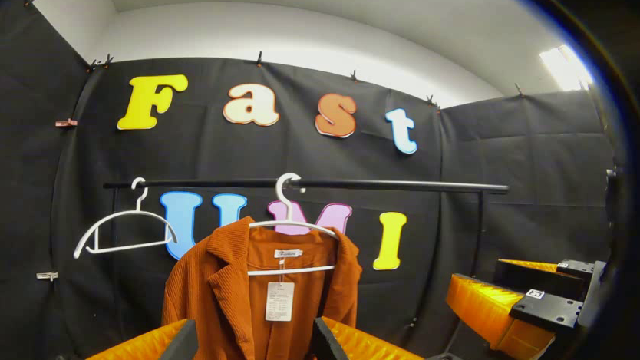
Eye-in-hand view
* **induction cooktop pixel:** Not in this picture
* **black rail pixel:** (379,185)
